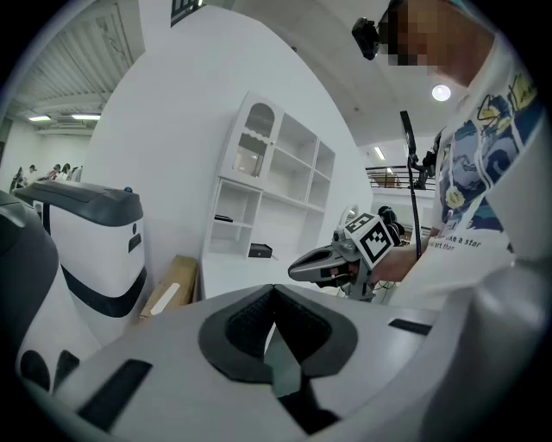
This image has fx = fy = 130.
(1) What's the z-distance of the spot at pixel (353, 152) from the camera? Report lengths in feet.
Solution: about 5.8 ft
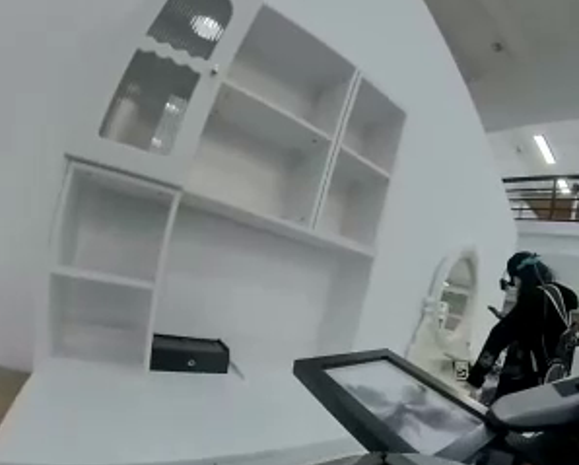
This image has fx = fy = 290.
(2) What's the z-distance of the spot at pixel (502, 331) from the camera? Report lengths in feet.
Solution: about 3.7 ft
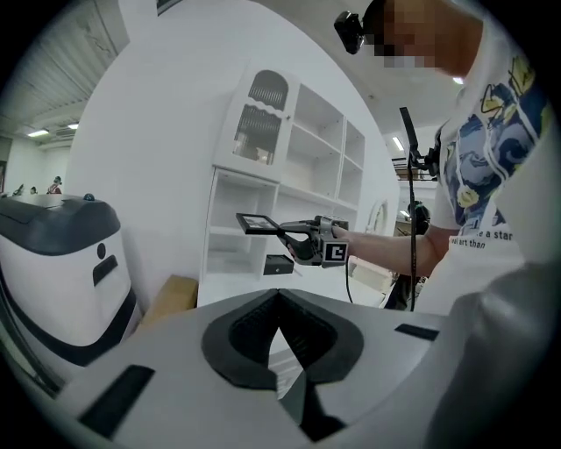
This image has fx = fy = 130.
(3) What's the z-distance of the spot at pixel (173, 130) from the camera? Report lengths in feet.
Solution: about 1.7 ft
